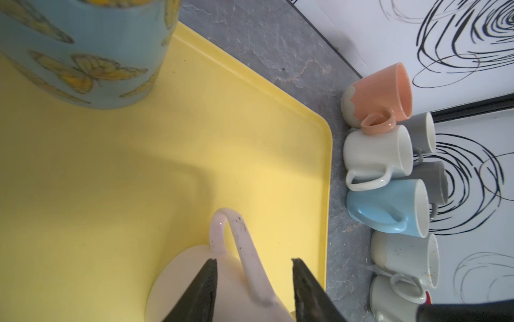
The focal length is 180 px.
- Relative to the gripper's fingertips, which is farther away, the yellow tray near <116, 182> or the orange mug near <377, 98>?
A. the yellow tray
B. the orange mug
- B
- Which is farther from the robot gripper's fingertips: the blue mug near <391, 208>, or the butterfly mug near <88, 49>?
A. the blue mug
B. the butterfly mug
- A
